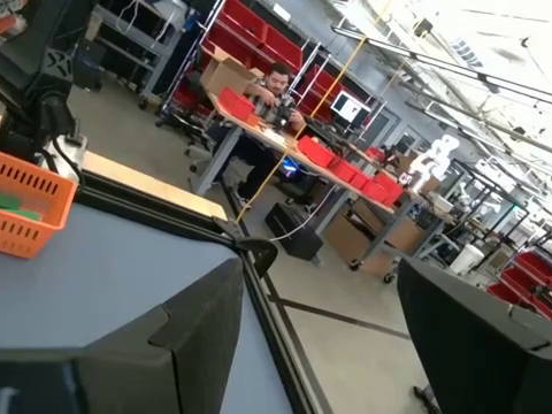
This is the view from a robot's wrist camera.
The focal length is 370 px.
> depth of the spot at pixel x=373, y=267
3669 millimetres
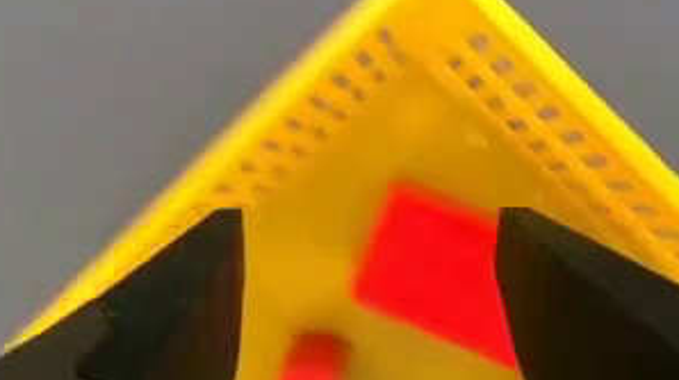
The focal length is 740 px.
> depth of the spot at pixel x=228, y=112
204 millimetres
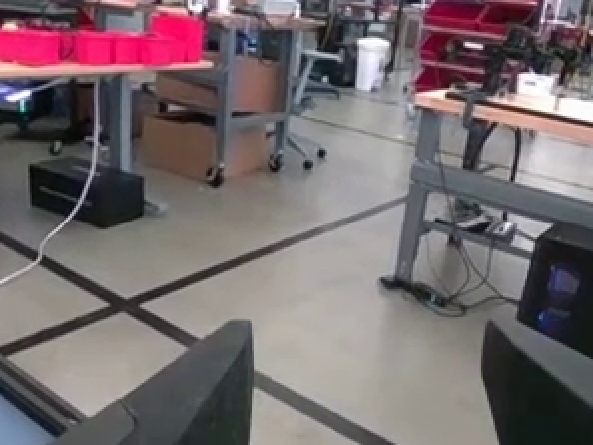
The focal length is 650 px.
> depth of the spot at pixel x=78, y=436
65 millimetres
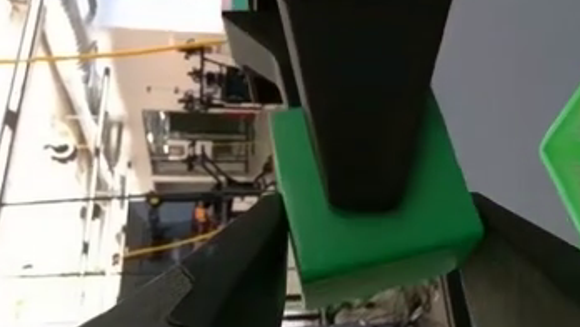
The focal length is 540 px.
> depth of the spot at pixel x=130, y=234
3268 millimetres
